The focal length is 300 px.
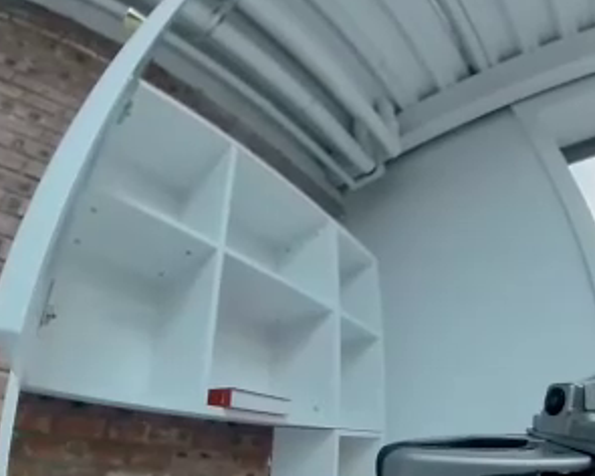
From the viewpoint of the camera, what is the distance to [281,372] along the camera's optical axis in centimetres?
83.9

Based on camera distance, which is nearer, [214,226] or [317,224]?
[214,226]

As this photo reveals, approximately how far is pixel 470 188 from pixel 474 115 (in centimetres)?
40.8

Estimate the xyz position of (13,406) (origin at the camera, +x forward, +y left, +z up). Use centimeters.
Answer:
(22.1, 33.1, -17.2)

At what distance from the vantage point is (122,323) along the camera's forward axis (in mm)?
577

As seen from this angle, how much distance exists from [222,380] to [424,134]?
1572 mm

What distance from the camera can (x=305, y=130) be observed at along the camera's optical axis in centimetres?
152.7

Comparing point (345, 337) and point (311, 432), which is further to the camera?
point (345, 337)

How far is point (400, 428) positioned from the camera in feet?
3.594

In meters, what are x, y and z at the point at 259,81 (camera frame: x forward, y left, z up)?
(1.294, 0.139, 0.658)

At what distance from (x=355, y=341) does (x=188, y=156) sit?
787 mm

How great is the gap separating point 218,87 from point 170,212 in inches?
30.12

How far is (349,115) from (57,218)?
6.099 ft

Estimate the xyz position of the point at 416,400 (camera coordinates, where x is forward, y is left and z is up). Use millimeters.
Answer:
(1124, -519, -631)

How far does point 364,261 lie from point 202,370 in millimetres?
837

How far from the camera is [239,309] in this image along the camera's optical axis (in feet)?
2.720

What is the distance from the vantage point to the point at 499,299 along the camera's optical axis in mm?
1128

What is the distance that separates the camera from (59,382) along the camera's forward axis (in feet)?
0.883

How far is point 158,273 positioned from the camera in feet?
2.154

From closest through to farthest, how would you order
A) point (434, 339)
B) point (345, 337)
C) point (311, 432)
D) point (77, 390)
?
point (77, 390) → point (311, 432) → point (345, 337) → point (434, 339)

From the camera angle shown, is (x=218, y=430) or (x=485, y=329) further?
(x=485, y=329)

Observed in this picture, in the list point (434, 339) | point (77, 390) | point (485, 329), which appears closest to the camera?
point (77, 390)

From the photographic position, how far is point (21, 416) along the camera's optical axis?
0.377 metres
